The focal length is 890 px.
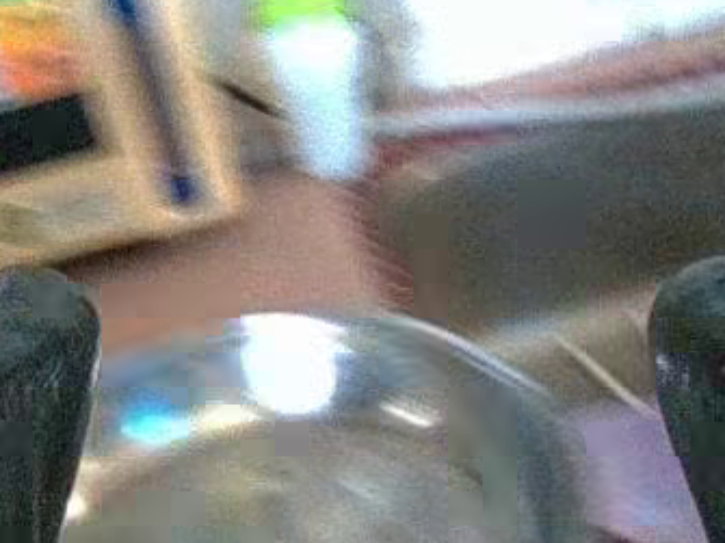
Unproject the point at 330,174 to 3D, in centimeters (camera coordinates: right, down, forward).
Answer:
(-1.8, -5.2, 47.3)

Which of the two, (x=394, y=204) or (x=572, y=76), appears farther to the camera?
(x=572, y=76)

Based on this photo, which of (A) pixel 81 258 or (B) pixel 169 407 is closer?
(B) pixel 169 407

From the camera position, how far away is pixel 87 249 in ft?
1.295

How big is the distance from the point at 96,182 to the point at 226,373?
0.464 ft

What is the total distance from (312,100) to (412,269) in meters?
0.104

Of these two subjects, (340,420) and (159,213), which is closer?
(340,420)

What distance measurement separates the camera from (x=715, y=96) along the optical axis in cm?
50.7

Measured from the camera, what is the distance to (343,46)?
442 mm

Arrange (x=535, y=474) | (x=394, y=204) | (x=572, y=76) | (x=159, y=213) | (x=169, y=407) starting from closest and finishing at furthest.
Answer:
(x=535, y=474) < (x=169, y=407) < (x=159, y=213) < (x=394, y=204) < (x=572, y=76)

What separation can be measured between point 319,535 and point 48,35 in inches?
9.12

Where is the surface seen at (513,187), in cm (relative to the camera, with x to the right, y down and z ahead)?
(8.6, -4.8, 50.6)

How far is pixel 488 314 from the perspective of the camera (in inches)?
20.54

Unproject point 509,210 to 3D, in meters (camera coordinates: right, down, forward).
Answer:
(0.085, -0.035, 0.511)

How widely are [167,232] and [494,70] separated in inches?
10.68

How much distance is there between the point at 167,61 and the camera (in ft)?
1.210

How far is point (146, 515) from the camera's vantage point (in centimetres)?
26.3

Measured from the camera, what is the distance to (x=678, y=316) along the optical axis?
95mm

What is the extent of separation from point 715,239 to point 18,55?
16.35 inches

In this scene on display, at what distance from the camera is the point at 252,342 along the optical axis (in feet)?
0.939

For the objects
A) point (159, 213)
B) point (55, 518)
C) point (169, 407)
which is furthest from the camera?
point (159, 213)

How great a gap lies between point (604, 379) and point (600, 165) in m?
0.124

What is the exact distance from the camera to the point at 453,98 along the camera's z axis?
550 millimetres
